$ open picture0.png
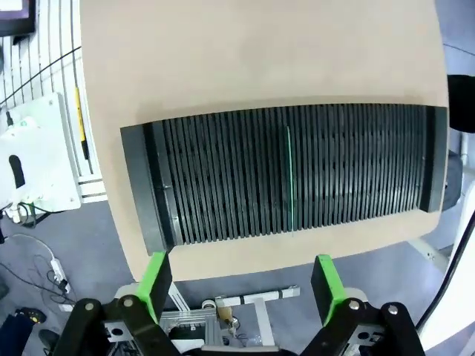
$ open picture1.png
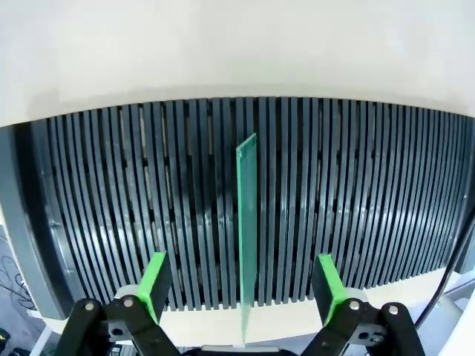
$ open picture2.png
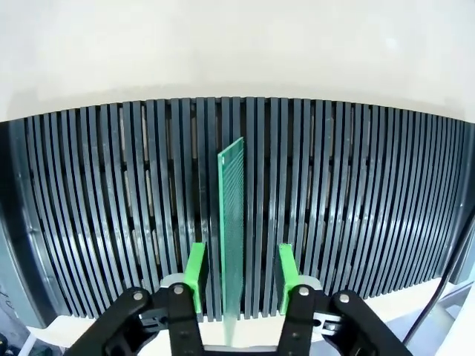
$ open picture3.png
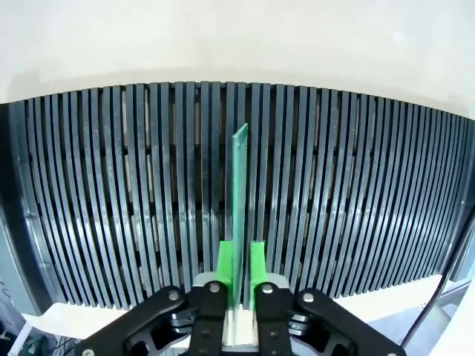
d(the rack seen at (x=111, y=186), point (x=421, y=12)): 1 foot
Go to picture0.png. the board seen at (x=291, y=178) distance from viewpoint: 1 foot
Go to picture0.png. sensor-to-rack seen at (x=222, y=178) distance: 1 foot
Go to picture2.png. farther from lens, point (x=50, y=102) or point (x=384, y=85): Point (x=384, y=85)
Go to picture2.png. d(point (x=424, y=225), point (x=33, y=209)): 1 foot
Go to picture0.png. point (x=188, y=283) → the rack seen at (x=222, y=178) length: 4 feet
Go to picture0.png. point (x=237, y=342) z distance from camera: 6 feet
